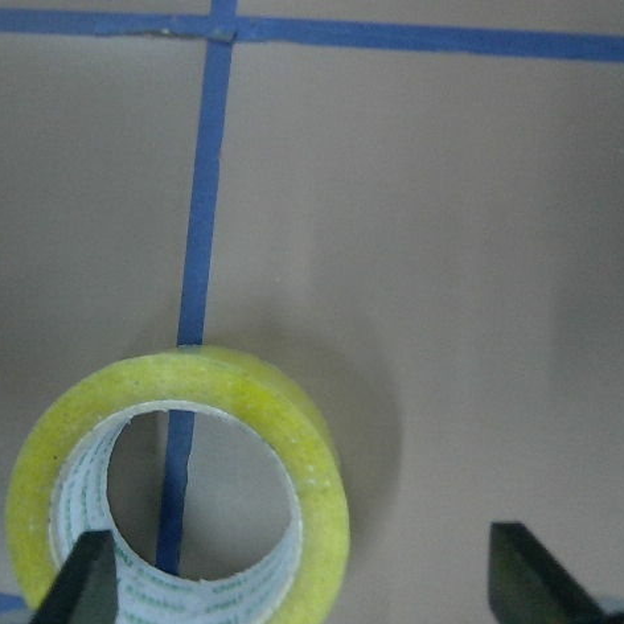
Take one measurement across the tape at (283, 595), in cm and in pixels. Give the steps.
Real size ≈ 10.7 cm
Edge pixels: (9, 490), (343, 490)
Apparent size = 343 − 9 = 334 px
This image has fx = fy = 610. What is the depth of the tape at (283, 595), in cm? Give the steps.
Depth = focal length × real size ÷ apparent size = 610 × 10.7 ÷ 334 = 19.5 cm
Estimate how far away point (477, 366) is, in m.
0.23
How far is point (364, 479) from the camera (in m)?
0.23
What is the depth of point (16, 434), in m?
0.25
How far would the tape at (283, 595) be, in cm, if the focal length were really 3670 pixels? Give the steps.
Depth = focal length × real size ÷ apparent size = 3670 × 10.7 ÷ 334 = 117.6 cm
